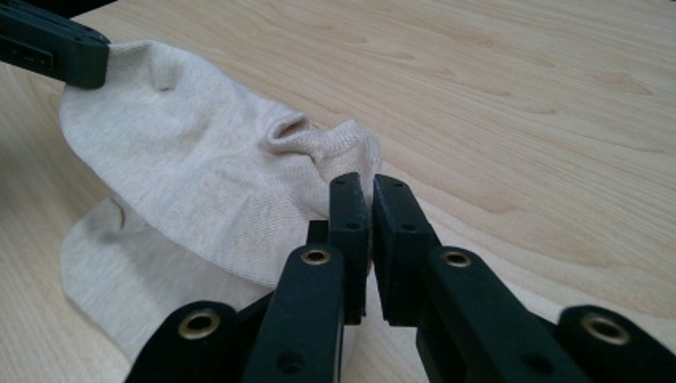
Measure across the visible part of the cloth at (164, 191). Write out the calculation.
True size ≈ 13.6 cm
Opposite edges: (64, 287), (264, 97)
Size in the image = sqrt((264 - 64)^2 + (287 - 97)^2) = 276 px
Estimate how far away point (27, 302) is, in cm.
17.1
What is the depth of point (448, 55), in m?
0.293
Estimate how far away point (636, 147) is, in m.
0.216
